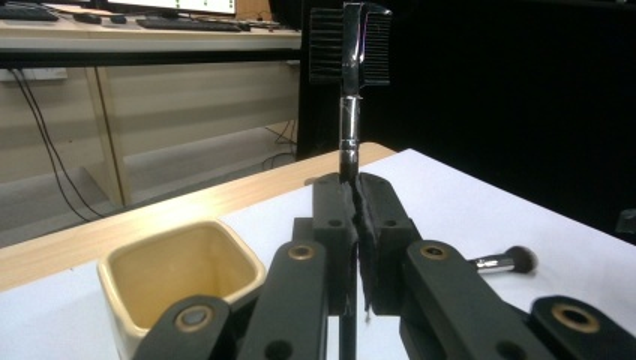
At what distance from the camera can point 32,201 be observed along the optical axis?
3.929 feet

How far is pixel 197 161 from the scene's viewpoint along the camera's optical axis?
1.74 m

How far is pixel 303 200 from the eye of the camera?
18.70 inches

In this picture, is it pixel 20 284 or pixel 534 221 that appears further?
pixel 534 221

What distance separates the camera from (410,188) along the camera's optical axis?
54.3cm

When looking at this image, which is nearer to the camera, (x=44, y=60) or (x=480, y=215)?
(x=480, y=215)

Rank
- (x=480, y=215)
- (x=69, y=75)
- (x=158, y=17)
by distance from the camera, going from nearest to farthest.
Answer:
1. (x=480, y=215)
2. (x=69, y=75)
3. (x=158, y=17)

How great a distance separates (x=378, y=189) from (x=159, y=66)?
1461 mm

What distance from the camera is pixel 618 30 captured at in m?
0.78

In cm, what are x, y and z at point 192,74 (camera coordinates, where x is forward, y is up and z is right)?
(142.0, 46.3, -55.1)

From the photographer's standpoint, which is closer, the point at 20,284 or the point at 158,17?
the point at 20,284

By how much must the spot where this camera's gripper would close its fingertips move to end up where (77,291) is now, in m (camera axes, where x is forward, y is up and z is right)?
(0.182, -0.095, -0.231)

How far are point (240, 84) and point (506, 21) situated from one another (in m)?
1.15

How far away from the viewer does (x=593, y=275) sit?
0.40 m

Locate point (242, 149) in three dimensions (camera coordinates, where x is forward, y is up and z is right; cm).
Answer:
(191.3, 18.1, -44.9)

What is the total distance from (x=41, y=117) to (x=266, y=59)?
77.9 cm

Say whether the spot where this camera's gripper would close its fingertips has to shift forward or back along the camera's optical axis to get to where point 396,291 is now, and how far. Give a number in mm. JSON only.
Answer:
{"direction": "back", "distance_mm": 36}

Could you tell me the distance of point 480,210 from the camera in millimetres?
505

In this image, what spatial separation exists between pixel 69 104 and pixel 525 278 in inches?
54.99

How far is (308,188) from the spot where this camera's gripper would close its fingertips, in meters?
0.39

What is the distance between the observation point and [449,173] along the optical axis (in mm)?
608

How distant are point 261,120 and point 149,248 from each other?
165.7 cm

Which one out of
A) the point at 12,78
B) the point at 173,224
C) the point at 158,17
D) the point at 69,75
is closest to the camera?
the point at 173,224

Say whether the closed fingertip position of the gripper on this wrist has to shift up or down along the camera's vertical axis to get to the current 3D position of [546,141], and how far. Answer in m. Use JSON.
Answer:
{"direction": "up", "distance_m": 0.119}

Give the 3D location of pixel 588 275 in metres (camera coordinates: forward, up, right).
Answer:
(0.402, -0.119, 0.336)

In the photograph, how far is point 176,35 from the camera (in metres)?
1.24

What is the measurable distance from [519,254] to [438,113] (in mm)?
909
